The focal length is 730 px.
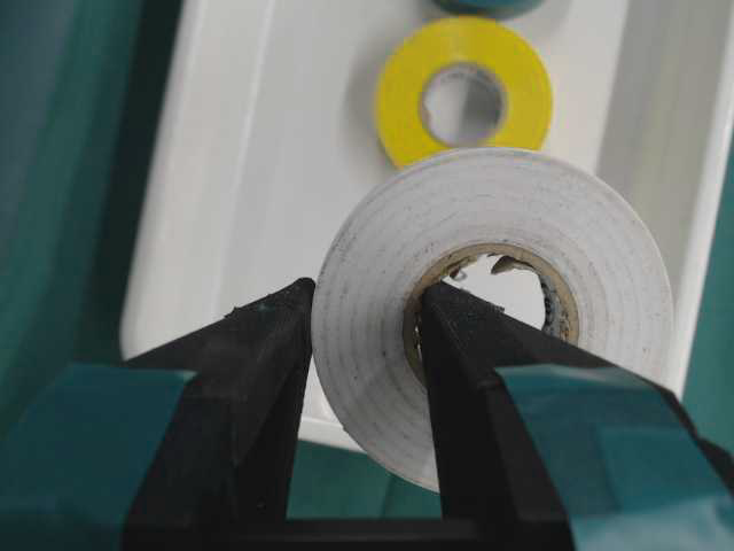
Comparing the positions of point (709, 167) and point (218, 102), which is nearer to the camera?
point (709, 167)

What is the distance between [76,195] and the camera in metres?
0.339

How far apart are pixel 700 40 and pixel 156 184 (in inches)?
9.02

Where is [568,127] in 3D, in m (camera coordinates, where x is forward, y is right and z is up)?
(0.323, 0.094, 0.063)

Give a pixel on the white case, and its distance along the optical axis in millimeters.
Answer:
(219, 219), 329 millimeters

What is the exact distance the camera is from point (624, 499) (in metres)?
0.080

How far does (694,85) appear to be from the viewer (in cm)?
29.6

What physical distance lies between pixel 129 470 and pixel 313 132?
0.844 ft

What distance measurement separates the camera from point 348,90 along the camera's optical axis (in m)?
0.332

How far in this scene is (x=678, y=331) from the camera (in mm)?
282

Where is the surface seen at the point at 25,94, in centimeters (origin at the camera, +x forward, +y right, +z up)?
(34.1, -15.5, 8.2)

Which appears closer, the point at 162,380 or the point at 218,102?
the point at 162,380

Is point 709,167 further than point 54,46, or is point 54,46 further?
point 54,46

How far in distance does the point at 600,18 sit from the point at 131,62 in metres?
0.214

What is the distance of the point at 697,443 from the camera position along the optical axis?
88 mm

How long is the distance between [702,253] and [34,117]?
0.297 meters

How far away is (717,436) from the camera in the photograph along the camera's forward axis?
0.290 ft

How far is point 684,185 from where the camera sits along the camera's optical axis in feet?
0.953
